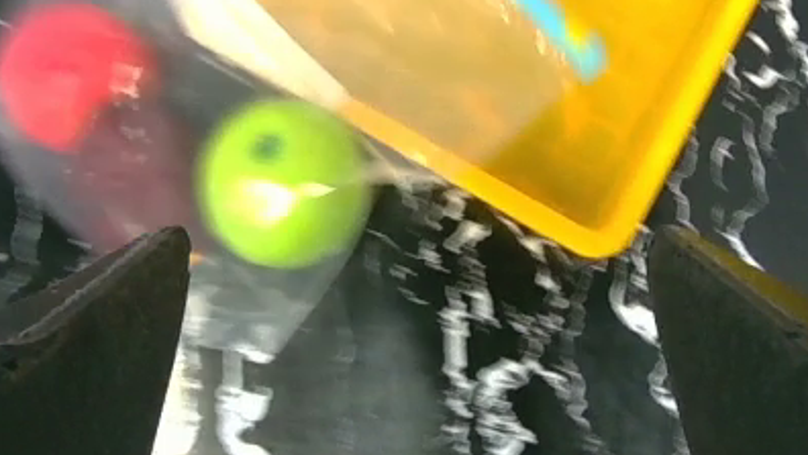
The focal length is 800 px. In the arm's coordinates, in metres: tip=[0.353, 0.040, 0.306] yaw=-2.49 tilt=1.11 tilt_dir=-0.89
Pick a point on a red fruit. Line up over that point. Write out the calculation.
Red fruit: pixel (66, 62)
Where the gripper would land: (463, 304)
Error right in the picture: about -0.196 m
Error up in the picture: about 0.119 m
Picture right, in the arm's axes = (cos(yaw), sin(yaw)) = (cos(-2.49), sin(-2.49)) = (-0.795, -0.606)
Picture up, in the arm's axes = (-sin(yaw), cos(yaw)) = (0.606, -0.795)
Move = error right * picture right + error up * picture up = -0.196 * (-0.795, -0.606) + 0.119 * (0.606, -0.795) = (0.228, 0.024) m
Target = tip + move = (0.353, 0.040) + (0.228, 0.024) = (0.581, 0.064) m
Length of the move = sqrt(0.228^2 + 0.024^2) = 0.229 m
Lined up already (within 0.02 m)? 0.229 >= 0.02, so no
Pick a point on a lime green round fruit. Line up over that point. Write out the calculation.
Lime green round fruit: pixel (284, 196)
Where the gripper would land: (463, 304)
Error right in the picture: about -0.076 m
Error up in the picture: about 0.045 m
Picture right, in the arm's axes = (cos(yaw), sin(yaw)) = (cos(-2.49), sin(-2.49)) = (-0.795, -0.606)
Picture up, in the arm's axes = (-sin(yaw), cos(yaw)) = (0.606, -0.795)
Move = error right * picture right + error up * picture up = -0.076 * (-0.795, -0.606) + 0.045 * (0.606, -0.795) = (0.088, 0.010) m
Target = tip + move = (0.353, 0.040) + (0.088, 0.010) = (0.441, 0.050) m
Length of the move = sqrt(0.088^2 + 0.010^2) = 0.089 m
Lined up already (within 0.02 m)? 0.089 >= 0.02, so no
